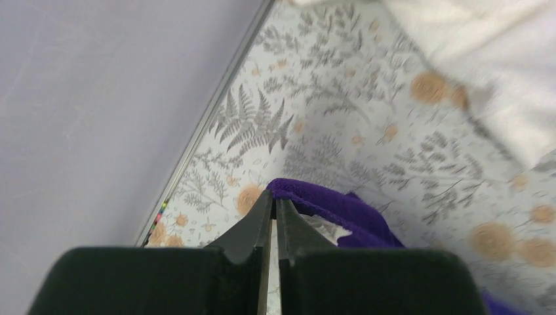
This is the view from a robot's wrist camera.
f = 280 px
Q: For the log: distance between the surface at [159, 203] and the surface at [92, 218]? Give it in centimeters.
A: The distance is about 9.2 cm.
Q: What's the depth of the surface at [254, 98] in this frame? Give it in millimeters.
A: It's 405 mm away.
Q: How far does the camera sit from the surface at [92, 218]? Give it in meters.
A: Estimated at 0.395 m.
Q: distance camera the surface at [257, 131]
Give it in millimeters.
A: The depth is 397 mm.
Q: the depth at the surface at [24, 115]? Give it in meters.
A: 0.265 m.
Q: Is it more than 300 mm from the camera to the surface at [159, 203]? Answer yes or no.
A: yes
